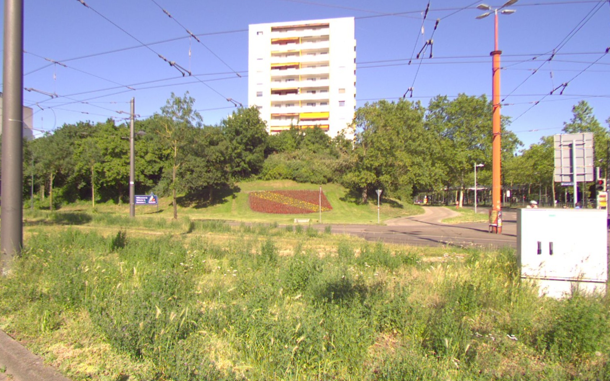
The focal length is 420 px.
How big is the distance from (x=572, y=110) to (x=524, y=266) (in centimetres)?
5971

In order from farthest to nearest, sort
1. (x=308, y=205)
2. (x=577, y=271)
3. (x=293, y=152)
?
(x=293, y=152) → (x=308, y=205) → (x=577, y=271)

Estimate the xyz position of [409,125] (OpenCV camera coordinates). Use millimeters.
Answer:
(18728, -11338, 77231)

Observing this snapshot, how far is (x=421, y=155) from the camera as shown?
7229 centimetres

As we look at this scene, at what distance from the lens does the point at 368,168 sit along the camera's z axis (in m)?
46.5

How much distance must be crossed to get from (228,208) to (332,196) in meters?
12.5

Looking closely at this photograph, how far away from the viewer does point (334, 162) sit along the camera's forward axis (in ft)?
184

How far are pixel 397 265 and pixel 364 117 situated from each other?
130 feet

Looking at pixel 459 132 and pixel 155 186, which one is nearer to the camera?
pixel 155 186

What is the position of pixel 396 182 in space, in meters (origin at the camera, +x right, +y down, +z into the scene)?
(10.81, -0.87, 51.03)

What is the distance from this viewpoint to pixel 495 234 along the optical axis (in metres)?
24.3

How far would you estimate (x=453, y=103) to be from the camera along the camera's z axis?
77.8 metres

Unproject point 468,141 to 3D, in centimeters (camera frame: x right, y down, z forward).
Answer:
(2803, -829, 7460)

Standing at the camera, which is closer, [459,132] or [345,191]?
[345,191]

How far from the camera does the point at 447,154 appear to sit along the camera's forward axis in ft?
241

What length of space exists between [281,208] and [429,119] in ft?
132

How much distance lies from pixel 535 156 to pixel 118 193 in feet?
205

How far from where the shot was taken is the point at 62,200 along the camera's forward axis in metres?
66.4

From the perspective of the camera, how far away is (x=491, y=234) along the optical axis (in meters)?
24.4

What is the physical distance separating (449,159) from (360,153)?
3153 cm

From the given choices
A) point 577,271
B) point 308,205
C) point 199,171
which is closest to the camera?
point 577,271

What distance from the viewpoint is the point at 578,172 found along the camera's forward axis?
30589 mm

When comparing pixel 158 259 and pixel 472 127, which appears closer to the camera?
pixel 158 259
